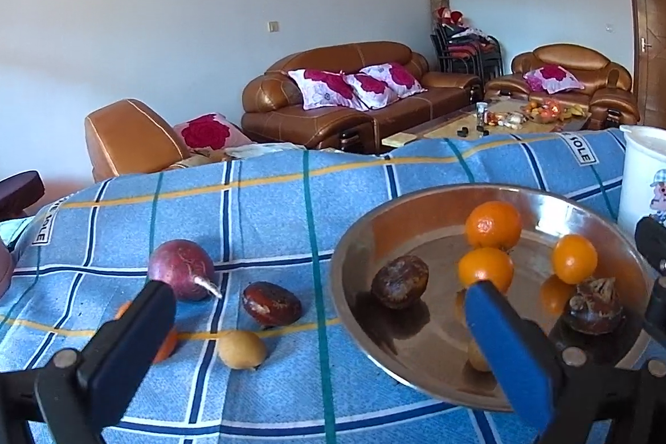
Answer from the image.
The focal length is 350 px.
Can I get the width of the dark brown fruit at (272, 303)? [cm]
3.8 cm.

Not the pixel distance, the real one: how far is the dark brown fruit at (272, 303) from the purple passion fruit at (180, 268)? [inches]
3.0 in.

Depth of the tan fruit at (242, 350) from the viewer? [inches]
7.5 in.

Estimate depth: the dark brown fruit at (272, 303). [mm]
215 mm.

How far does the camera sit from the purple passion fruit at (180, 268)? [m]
0.238 m.

